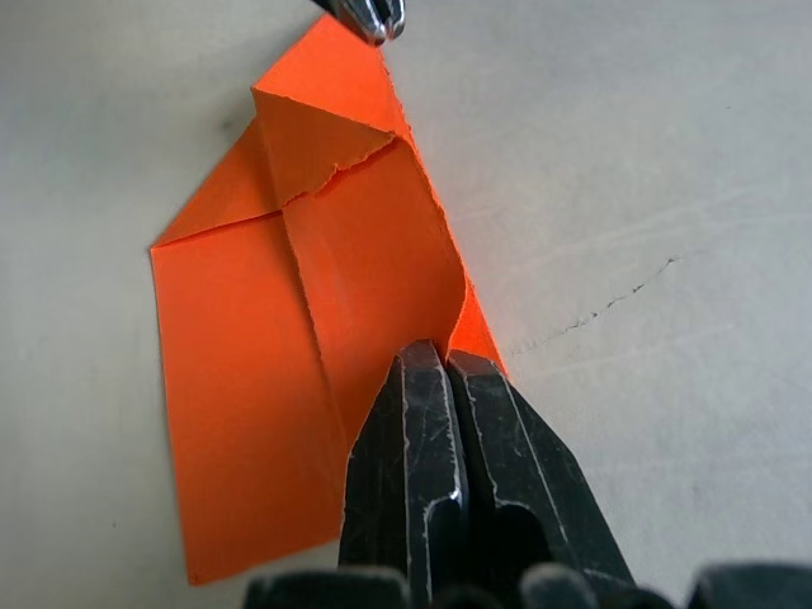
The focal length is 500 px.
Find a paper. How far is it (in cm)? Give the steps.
Location: (311, 260)
Opposite edges: (162, 343), (448, 232)
Size in pixels = sqrt((448 - 162)^2 + (343 - 232)^2) = 307 px
Real size ≈ 7.1 cm
Distance from the camera = focal length * real size / size in pixels = 500 * 7.1 / 307 = 11.6 cm
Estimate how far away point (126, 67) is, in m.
0.148
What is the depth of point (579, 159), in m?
0.125
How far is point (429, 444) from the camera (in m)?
0.064
